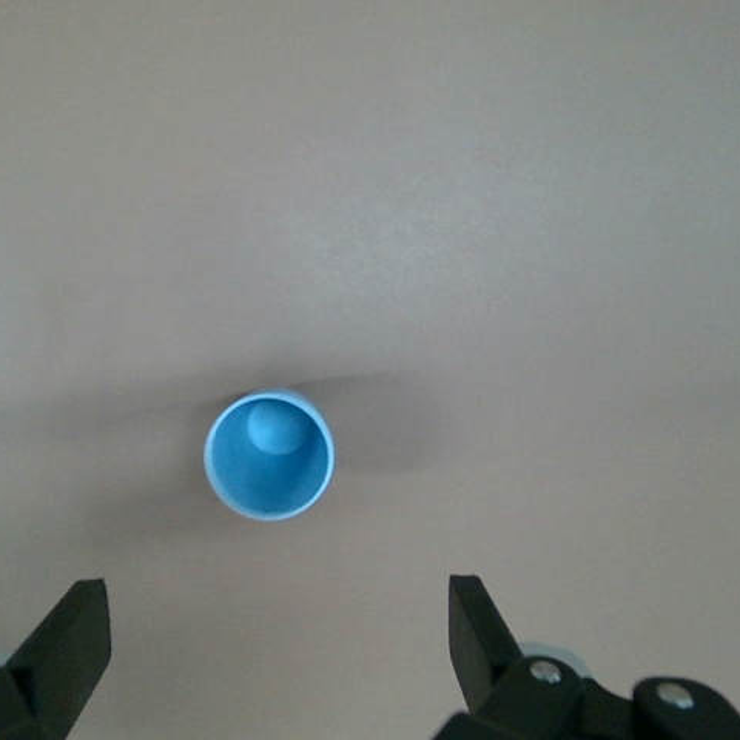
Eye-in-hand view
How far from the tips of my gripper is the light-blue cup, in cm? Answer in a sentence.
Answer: The fingertips are 30.2 cm from the light-blue cup.
